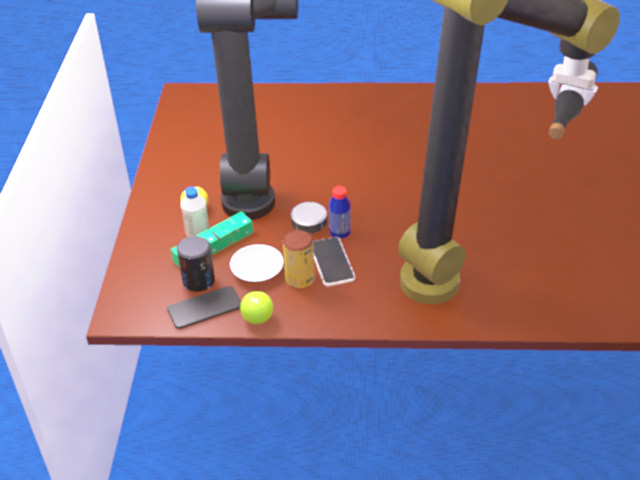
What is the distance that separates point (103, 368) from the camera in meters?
2.721

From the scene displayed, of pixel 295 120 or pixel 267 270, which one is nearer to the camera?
pixel 267 270

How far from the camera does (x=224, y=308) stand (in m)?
2.023

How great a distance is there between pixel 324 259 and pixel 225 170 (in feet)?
1.045

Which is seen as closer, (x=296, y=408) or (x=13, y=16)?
(x=296, y=408)

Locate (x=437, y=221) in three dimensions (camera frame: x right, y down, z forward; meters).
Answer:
(0.241, -0.038, 1.906)

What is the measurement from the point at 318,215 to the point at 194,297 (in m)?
0.365

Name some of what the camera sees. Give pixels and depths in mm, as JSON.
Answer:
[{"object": "can", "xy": [298, 259], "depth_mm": 2010}]

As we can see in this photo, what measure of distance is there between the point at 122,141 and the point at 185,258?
86.61 inches

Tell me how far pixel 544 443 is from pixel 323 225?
1124 mm

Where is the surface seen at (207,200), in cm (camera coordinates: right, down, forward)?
(-27.4, -9.6, 225.8)

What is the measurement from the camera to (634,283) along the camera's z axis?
205.5 cm

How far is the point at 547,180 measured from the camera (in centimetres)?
233.7

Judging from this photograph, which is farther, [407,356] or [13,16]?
[13,16]

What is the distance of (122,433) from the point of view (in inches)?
114.20

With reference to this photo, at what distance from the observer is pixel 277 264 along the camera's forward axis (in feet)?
6.948

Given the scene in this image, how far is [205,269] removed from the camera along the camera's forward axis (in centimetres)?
203.6

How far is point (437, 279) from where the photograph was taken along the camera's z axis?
197.5 cm
